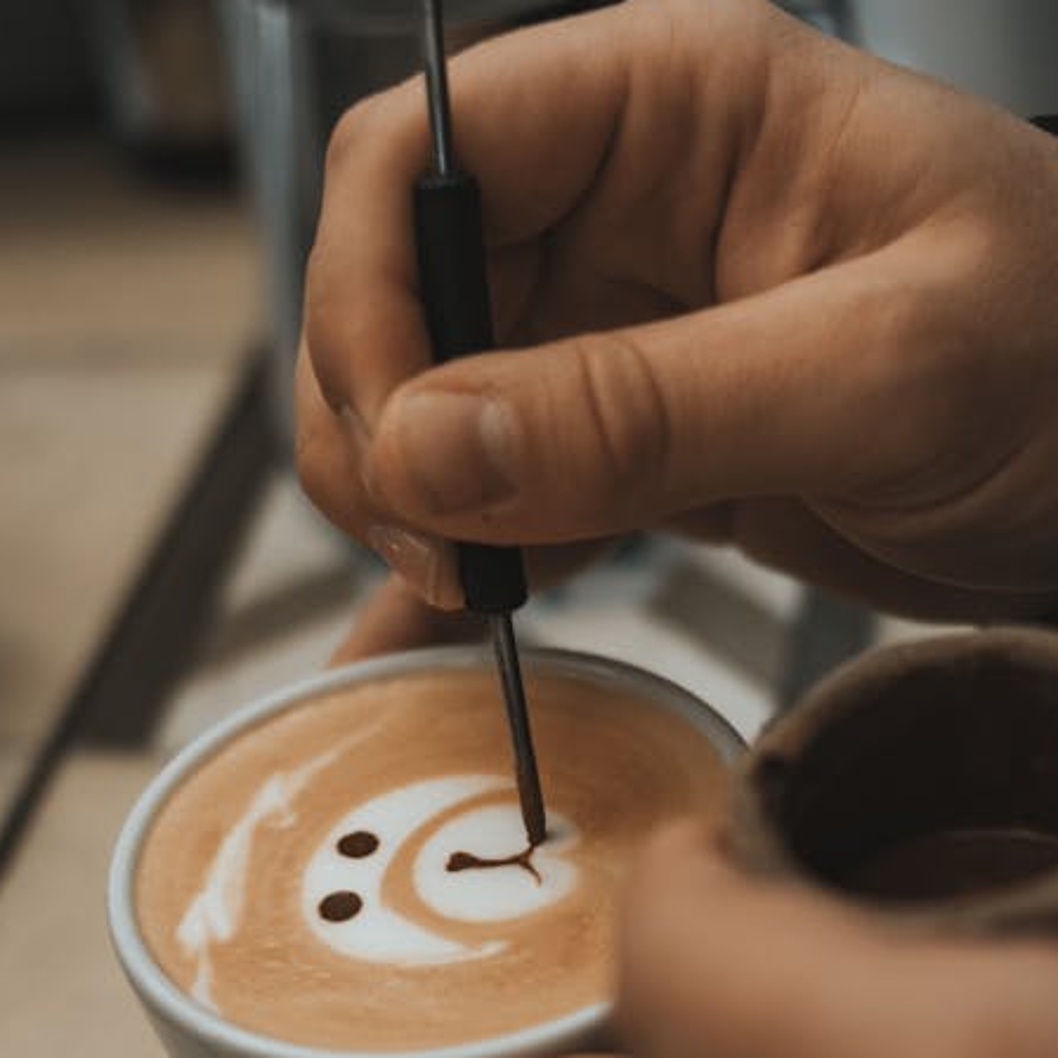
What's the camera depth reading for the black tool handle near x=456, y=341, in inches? 17.4 in.
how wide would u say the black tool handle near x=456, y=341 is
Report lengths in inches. 0.3 in.
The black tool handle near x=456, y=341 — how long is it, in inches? 2.5 in.
